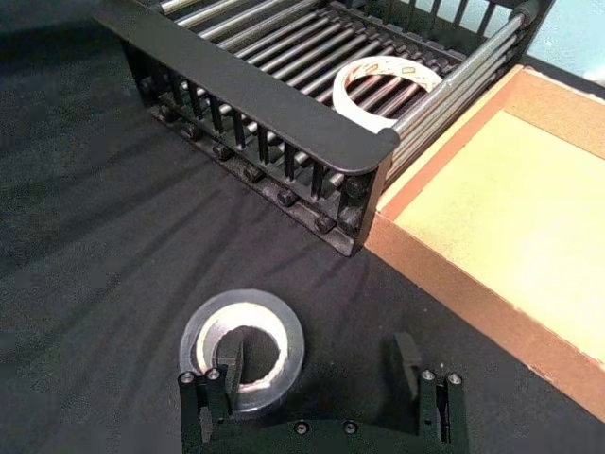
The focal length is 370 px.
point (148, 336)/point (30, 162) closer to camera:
point (148, 336)
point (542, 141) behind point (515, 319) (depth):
11.8 cm
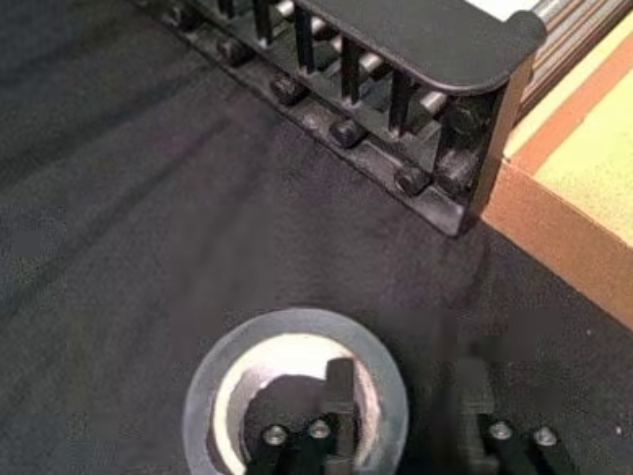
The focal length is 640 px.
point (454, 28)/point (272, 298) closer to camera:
point (454, 28)
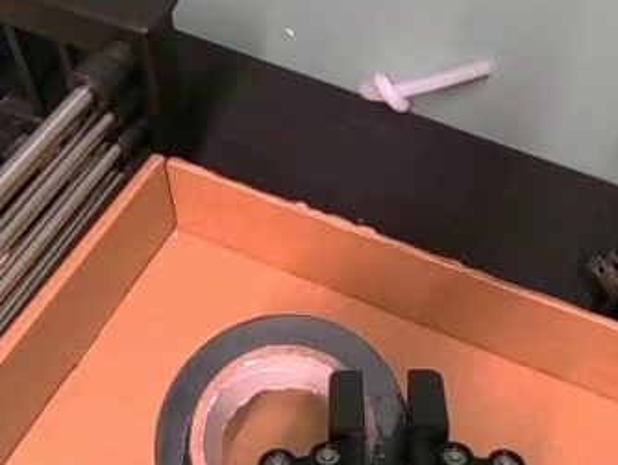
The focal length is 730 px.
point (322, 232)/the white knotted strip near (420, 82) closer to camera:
point (322, 232)
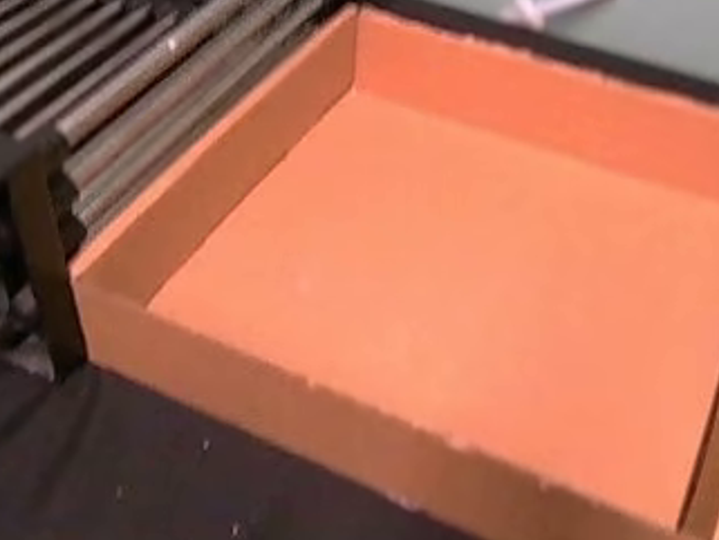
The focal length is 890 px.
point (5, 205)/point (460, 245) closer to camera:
point (5, 205)
